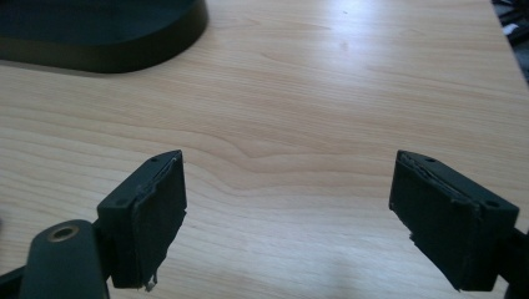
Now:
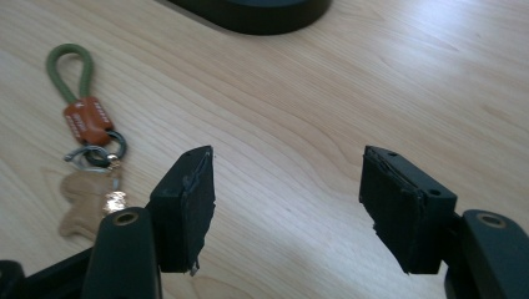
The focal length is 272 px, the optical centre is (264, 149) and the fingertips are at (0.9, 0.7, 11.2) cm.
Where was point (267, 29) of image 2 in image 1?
[148, 61]
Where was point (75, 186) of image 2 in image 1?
out of view
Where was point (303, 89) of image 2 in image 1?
[192, 103]
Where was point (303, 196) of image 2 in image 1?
[208, 206]
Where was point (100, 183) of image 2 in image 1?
out of view
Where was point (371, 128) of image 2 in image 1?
[266, 118]
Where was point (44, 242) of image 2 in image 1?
out of view
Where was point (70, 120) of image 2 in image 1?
out of view
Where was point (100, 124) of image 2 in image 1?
out of view
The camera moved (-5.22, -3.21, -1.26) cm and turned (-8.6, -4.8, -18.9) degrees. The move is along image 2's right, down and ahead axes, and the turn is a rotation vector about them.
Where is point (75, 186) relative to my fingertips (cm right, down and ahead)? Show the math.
In image 1: out of view, so can't triangulate
Depth by eye ≈ 17.3 cm
Right of the camera = (x − centre x) × depth ÷ focal length = (75 − 264) × 17.3 ÷ 272 = -12.0 cm
Down from the camera = (y − centre y) × depth ÷ focal length = (186 − 149) × 17.3 ÷ 272 = 2.4 cm
Offset = (right, down, depth) − fingertips = (-12.0, 2.4, 17.3) − (0.9, 0.7, 11.2) = (-12.9, 1.7, 6.1) cm
Between the fingers? no
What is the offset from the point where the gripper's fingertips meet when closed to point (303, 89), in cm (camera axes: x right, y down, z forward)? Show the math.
In image 1: (192, 103)
Lens distortion: small
Corrected for the turn = (192, 103) rotated by (8.6, 4.8, 18.9) degrees = (239, 43)
Shift in x = 239 − 303 = -64 px
Pixels from centre = 239 − 264 = -25 px
Depth = (focal length × move right − pixels from centre × move ahead) ÷ shift = (272 × (-5.22) − (-25) × (-1.26)) ÷ (-64) = (-1419.84 − 31.5) ÷ (-64) = -1451.34 ÷ (-64) = 22.7 cm
Right of the camera = (x − centre x) × depth ÷ focal length = (303 − 264) × 22.7 ÷ 272 = 3.3 cm
Down from the camera = (y − centre y) × depth ÷ focal length = (89 − 149) × 22.7 ÷ 272 = -5.0 cm
Offset = (right, down, depth) − fingertips = (3.3, -5.0, 22.7) − (0.9, 0.7, 11.2) = (2.4, -5.7, 11.5) cm
Between the fingers? no
